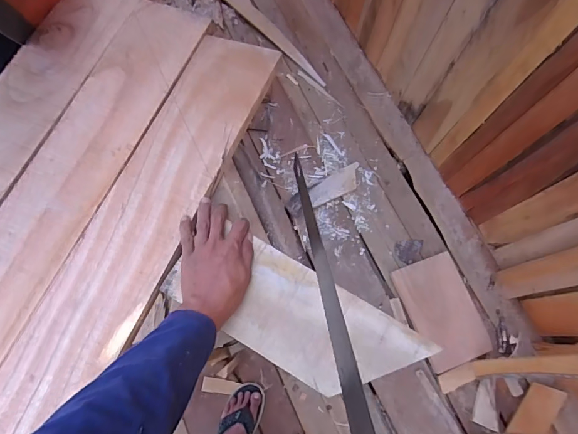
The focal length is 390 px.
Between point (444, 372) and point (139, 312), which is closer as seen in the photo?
point (139, 312)

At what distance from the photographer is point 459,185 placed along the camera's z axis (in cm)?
131.0

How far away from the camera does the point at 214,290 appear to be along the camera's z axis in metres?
0.434

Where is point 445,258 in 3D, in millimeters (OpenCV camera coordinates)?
(505, 135, 1247)

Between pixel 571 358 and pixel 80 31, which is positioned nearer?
pixel 80 31

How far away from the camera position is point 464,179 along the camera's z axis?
127.2 centimetres

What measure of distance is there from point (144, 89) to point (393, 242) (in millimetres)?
973

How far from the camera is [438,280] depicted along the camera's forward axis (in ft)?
3.997

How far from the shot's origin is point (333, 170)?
4.501 feet

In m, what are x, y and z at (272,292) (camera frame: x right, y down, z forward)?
(-0.021, 0.095, 0.486)

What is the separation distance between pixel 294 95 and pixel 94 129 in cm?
101.6

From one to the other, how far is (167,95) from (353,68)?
1135mm

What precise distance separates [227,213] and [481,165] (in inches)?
37.08

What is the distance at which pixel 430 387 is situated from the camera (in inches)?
45.82

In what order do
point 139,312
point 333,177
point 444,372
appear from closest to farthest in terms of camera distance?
1. point 139,312
2. point 444,372
3. point 333,177

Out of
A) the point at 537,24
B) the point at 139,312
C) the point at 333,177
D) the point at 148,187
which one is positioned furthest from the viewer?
the point at 333,177

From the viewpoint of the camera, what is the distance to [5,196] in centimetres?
51.5

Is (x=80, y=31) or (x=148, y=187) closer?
(x=148, y=187)

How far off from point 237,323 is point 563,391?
3.803 feet

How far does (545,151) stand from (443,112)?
373mm

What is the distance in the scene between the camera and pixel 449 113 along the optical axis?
122.0cm

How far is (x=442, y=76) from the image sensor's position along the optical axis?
1.189 m

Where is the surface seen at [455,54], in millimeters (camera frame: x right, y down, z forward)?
(472, -461, 1095)
